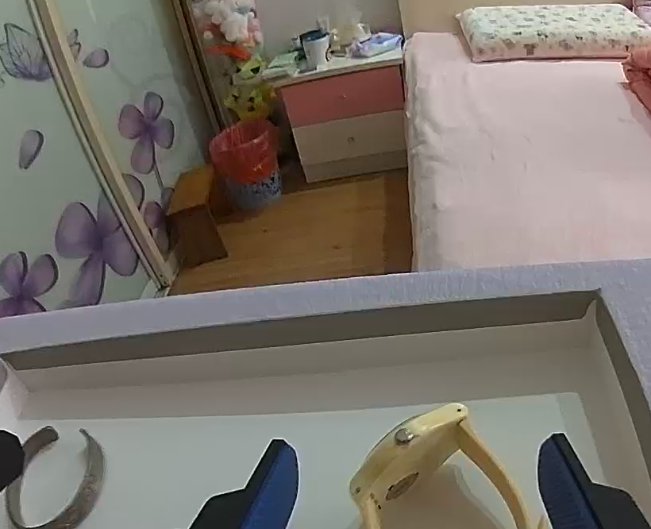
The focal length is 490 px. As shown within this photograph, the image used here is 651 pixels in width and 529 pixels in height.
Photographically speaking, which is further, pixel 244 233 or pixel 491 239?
pixel 244 233

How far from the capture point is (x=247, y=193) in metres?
1.855

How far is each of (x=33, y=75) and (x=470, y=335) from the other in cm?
138.6

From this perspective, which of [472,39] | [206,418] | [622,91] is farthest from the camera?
[472,39]

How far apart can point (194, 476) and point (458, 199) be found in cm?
75.0

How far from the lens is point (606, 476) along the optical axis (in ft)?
0.468

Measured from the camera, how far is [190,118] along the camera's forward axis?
1.965 m

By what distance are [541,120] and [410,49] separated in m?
0.778

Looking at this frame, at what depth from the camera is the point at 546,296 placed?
18.3 centimetres

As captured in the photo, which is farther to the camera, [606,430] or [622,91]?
[622,91]

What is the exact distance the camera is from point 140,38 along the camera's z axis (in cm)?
158.8

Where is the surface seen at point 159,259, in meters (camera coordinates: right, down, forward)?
(-0.577, -0.028, 1.631)

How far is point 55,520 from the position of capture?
0.184m

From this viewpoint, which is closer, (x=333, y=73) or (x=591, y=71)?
(x=591, y=71)

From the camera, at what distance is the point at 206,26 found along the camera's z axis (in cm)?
175.9

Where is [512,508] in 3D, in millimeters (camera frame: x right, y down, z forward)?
(55, 74, 127)

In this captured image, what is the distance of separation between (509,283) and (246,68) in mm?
1846

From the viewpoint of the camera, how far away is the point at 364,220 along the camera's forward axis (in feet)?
5.478

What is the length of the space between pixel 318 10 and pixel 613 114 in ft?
4.273

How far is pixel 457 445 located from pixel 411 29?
6.307 feet

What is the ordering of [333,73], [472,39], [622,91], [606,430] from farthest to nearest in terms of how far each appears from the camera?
[333,73] → [472,39] → [622,91] → [606,430]

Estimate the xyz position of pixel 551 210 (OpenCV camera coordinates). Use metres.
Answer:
(0.377, -0.098, 0.767)

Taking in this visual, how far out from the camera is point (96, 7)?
1323 mm
